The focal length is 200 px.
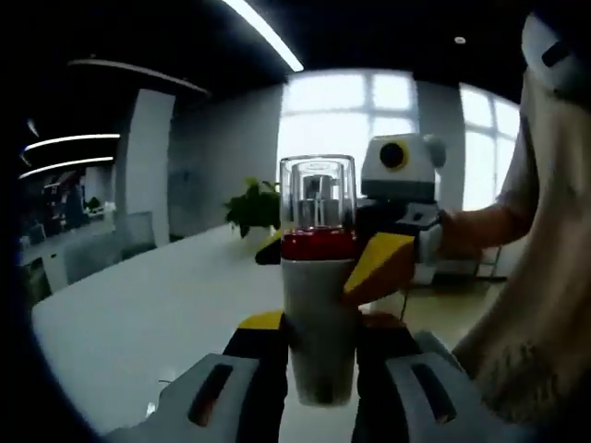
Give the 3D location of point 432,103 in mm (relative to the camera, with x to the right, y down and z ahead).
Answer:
(1396, -1466, 1667)

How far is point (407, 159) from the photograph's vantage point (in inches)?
6.04

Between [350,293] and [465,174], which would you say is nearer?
[350,293]

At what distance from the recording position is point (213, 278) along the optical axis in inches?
25.92

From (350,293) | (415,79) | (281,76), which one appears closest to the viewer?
(350,293)

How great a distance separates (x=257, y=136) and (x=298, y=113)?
2.053 feet

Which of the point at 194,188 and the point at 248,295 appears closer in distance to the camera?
the point at 248,295

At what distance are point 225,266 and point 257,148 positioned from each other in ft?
6.605

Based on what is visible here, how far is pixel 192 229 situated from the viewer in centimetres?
275.4

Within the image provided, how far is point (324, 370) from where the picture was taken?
8.6 cm

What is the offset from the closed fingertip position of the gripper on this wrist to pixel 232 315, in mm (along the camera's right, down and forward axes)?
(-228, 194, 348)

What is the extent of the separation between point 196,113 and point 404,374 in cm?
364.8

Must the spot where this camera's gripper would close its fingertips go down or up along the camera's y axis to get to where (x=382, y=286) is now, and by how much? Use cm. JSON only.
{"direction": "up", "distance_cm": 2.2}

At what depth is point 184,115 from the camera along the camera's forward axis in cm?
244.2

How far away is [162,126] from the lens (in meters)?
1.806

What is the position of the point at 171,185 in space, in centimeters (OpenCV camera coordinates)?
(-249.0, -73.4, 266.8)

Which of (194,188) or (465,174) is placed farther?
(194,188)

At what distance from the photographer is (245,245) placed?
1036mm

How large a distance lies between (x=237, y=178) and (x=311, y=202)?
8.798 ft

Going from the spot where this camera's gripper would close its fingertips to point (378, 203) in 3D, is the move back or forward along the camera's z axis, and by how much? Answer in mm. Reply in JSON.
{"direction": "forward", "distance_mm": 53}

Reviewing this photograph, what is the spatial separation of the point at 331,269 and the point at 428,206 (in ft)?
0.388

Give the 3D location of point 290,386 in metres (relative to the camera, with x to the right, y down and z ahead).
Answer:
(-0.046, 0.296, 0.275)

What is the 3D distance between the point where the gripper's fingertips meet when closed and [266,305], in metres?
0.471

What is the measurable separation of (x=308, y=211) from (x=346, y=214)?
19mm

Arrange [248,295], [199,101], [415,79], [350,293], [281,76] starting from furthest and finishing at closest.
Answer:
[199,101]
[281,76]
[415,79]
[248,295]
[350,293]

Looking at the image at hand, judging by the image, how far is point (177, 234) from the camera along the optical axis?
2819 millimetres

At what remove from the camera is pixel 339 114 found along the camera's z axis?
2.038 m
